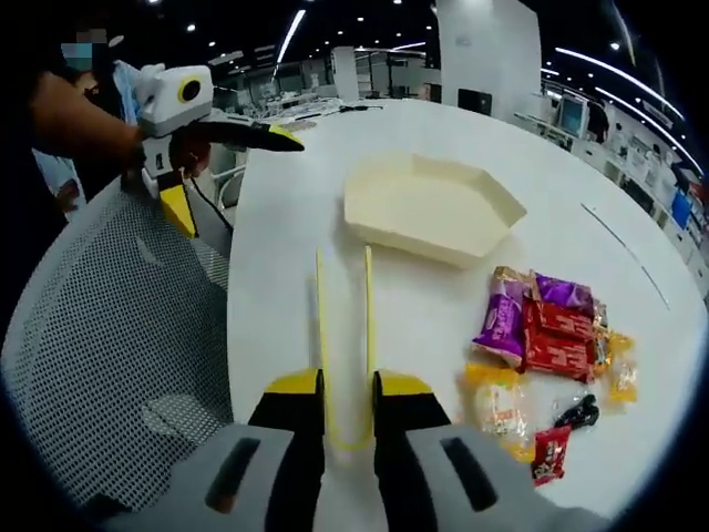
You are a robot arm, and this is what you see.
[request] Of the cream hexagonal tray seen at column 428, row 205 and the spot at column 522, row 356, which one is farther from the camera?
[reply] The cream hexagonal tray seen at column 428, row 205
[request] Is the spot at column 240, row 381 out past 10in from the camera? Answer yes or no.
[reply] No
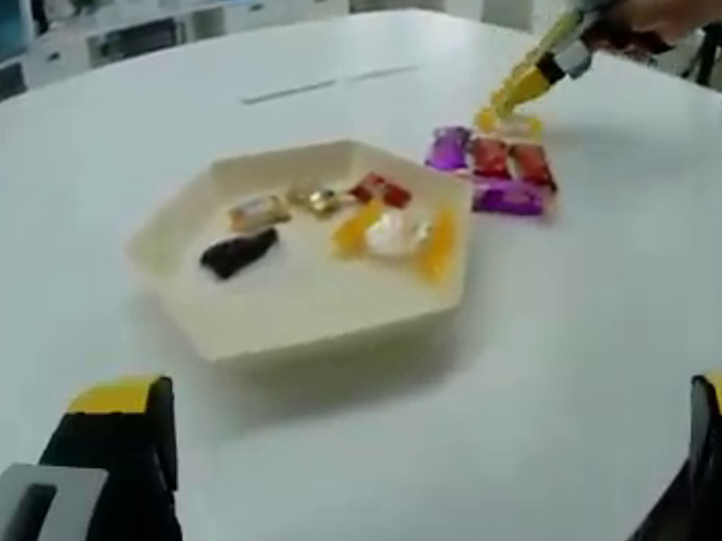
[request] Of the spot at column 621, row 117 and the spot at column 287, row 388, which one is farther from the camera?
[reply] The spot at column 621, row 117
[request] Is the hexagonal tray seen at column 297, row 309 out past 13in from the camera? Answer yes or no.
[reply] No
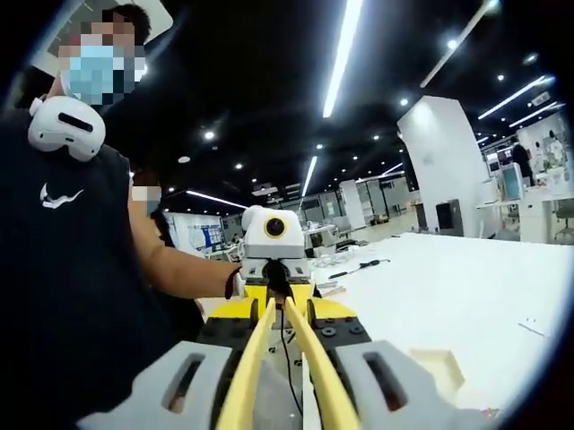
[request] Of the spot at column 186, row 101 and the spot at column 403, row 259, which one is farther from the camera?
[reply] The spot at column 186, row 101
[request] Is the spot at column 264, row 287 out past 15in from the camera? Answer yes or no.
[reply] No
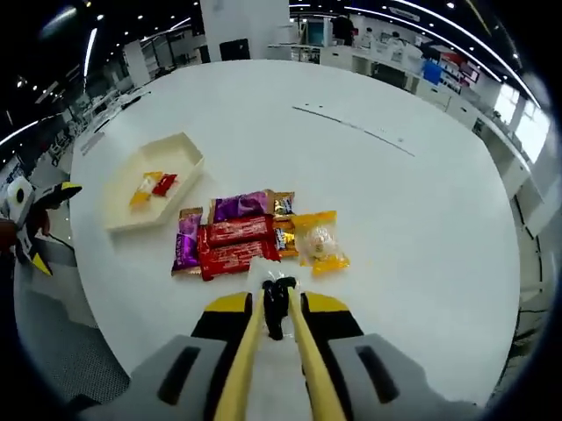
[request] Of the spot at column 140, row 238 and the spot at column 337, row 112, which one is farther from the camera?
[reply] The spot at column 337, row 112
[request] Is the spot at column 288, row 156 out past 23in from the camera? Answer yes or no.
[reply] No
